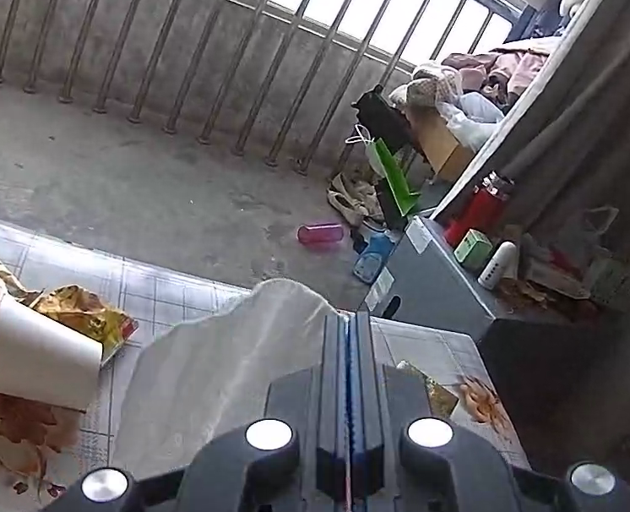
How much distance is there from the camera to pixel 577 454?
1.364 m

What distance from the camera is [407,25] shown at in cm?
199.1

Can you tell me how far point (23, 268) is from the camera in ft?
1.473

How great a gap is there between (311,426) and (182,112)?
6.926 ft

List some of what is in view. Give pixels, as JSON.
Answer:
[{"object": "white tissue", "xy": [219, 384]}]

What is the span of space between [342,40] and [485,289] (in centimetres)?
134.8

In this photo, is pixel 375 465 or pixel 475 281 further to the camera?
pixel 475 281

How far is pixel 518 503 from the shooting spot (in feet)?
0.208

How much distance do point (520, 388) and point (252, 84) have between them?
5.021ft

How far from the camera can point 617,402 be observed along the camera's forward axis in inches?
51.16

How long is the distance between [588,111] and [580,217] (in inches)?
11.74

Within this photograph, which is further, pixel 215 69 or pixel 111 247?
pixel 215 69

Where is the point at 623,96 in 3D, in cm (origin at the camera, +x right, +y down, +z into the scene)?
(78.4, -39.0, 110.8)

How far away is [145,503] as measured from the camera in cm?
7.4

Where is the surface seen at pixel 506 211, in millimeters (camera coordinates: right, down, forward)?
(457, -101, 1185)

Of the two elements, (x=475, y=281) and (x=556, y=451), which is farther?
(x=556, y=451)

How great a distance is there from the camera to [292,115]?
7.052ft

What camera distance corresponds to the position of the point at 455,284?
107.6cm
